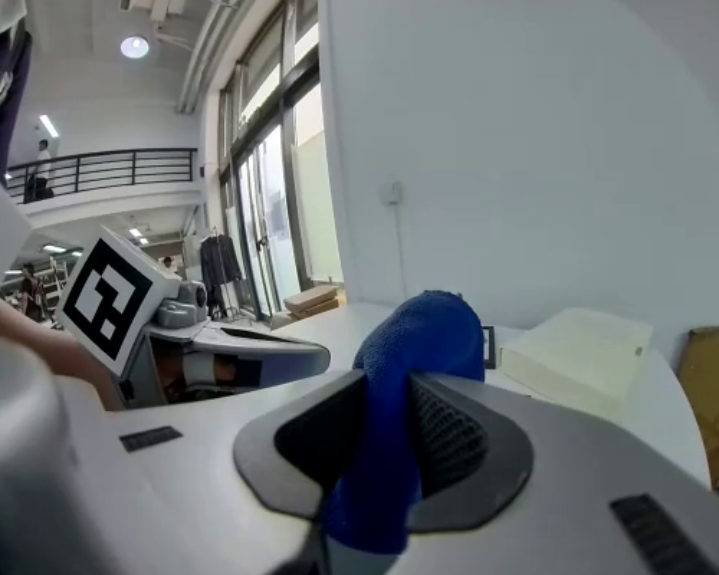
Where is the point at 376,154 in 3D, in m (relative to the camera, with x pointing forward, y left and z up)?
(0.839, -0.061, 0.578)

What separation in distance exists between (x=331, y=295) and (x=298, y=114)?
72.70 inches

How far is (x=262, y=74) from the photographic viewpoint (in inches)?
77.08

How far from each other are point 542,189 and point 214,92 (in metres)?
5.625

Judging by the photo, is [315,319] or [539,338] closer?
[539,338]

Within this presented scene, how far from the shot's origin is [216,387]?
137 millimetres

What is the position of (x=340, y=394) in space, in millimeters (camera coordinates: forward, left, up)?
(86, 8, -43)

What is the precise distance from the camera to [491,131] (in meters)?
0.511

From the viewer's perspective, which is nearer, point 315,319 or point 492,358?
point 492,358

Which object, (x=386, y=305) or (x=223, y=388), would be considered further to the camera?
(x=386, y=305)

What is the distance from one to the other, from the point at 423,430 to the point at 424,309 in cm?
6.2

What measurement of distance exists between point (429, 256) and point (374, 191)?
0.382 m

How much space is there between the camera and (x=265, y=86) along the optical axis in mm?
1938

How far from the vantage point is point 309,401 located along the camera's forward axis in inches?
3.00

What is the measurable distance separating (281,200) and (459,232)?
1.955 metres

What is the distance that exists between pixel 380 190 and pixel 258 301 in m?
2.871

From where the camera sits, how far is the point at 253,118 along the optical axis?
2063mm

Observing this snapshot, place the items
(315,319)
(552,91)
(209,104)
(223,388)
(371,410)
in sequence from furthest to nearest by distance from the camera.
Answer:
(209,104), (315,319), (552,91), (223,388), (371,410)

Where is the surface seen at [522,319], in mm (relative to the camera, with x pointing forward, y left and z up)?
(610, -539, -123)

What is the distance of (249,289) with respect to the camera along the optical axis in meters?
3.153

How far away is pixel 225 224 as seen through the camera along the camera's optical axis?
370.9 cm

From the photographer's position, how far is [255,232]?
8.521ft

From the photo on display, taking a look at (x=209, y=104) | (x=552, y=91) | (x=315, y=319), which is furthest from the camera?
(x=209, y=104)
